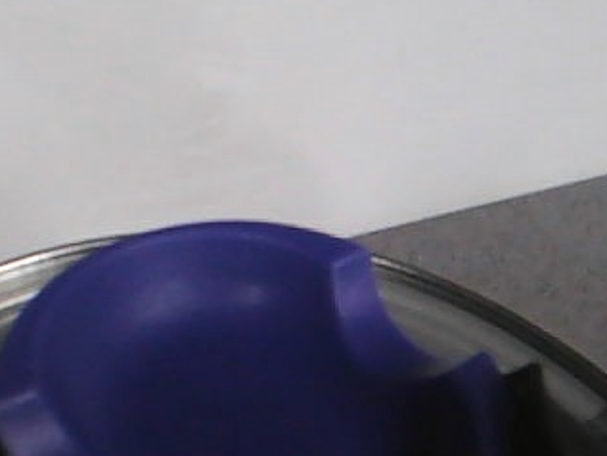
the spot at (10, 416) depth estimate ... 101 millimetres.
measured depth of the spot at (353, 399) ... 125 millimetres.
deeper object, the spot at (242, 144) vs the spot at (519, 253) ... The spot at (519, 253).
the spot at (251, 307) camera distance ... 135 millimetres.
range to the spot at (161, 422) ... 120 millimetres.
